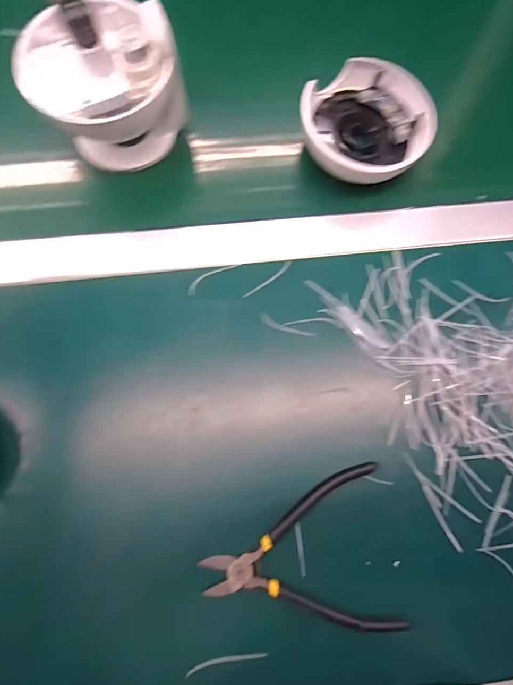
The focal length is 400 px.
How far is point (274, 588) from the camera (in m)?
0.289
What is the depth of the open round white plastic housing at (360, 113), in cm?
37.0
